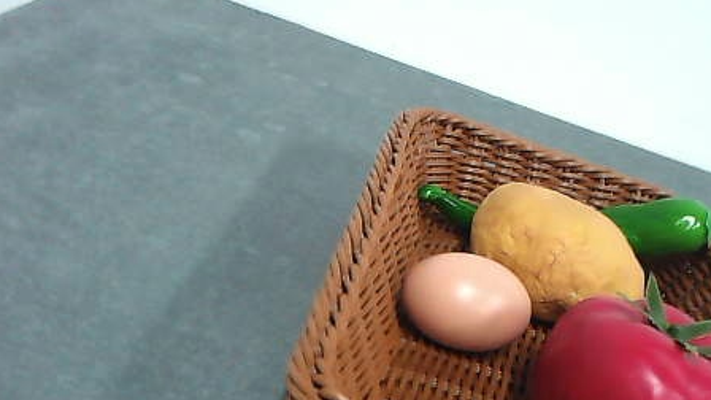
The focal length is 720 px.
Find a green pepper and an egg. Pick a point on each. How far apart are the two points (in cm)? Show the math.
Green pepper: pixel (662, 226), depth ≈ 39.4 cm
Egg: pixel (468, 303), depth ≈ 30.9 cm
Offset across the image ≈ 11.9 cm
Depth offset = 39.4 - 30.9 = 8.5 cm
Total distance = sqrt(offset across the image^2 + depth offset^2) = sqrt(11.9^2 + 8.5^2) = 14.6 cm
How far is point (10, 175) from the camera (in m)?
0.347
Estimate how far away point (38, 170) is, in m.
0.359
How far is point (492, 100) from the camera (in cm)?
70.8
